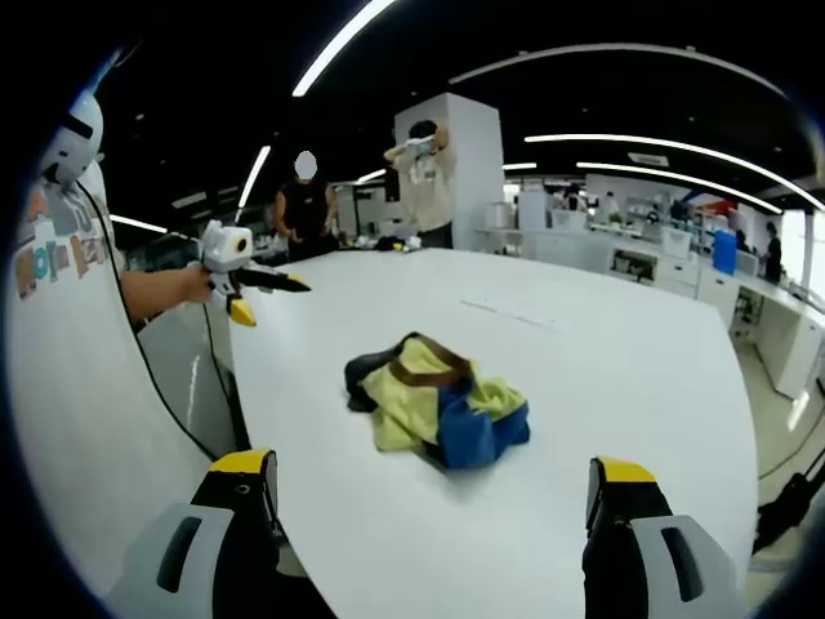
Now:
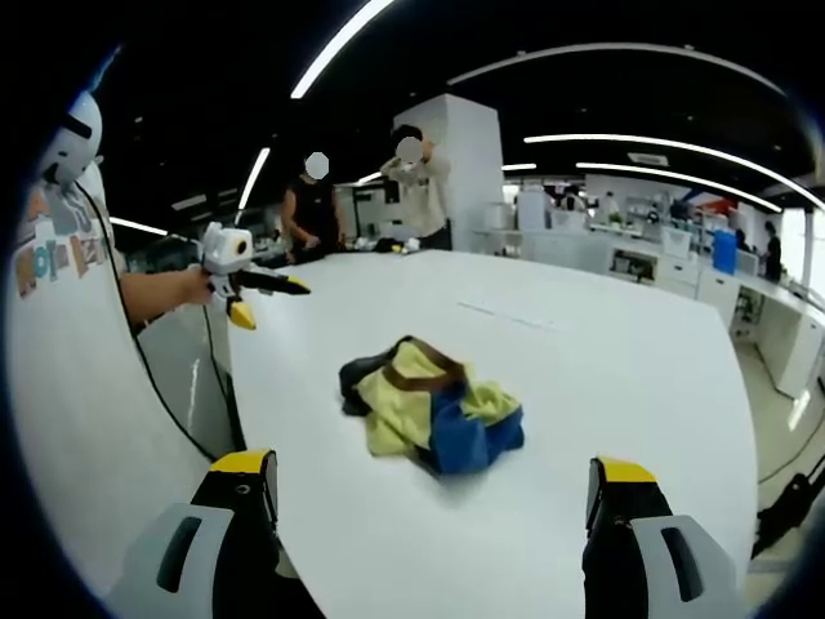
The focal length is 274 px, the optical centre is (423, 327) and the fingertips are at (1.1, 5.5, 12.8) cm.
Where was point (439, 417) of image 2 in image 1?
[447, 412]
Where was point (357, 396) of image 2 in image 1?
[363, 392]
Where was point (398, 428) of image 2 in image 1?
[405, 424]
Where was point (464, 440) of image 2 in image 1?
[471, 434]
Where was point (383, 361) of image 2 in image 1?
[389, 357]
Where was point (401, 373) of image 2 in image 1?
[408, 369]
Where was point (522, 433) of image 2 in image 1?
[528, 429]
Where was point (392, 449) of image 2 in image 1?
[399, 444]
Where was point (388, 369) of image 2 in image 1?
[395, 365]
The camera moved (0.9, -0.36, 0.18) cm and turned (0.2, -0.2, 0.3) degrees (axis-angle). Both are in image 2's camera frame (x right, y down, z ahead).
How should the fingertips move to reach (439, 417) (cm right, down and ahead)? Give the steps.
Match in image 1: (447, 412)
Lens distortion: small
Without the rotation = (447, 412) rotated by (-0.2, 0.2, -0.3) degrees = (448, 413)
Shift in x = 448 − 439 = 9 px, too small to triangulate
Depth ≈ 27.0 cm
Right of the camera ≈ 1.7 cm
Down from the camera ≈ 9.2 cm
Offset = (right, down, depth) − fingertips = (1.7, 9.2, 27.0) − (1.1, 5.5, 12.8) = (0.6, 3.7, 14.2) cm
Between the fingers? no
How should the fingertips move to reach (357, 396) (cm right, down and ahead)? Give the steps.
Match in image 1: (363, 392)
Lens distortion: small
Without the rotation = (363, 392) rotated by (-0.2, 0.2, -0.3) degrees = (364, 393)
Shift in x = 364 − 357 = 7 px, too small to triangulate
Depth ≈ 37.3 cm
Right of the camera ≈ -9.3 cm
Down from the camera ≈ 9.8 cm
Offset = (right, down, depth) − fingertips = (-9.3, 9.8, 37.3) − (1.1, 5.5, 12.8) = (-10.4, 4.3, 24.5) cm
Between the fingers? no
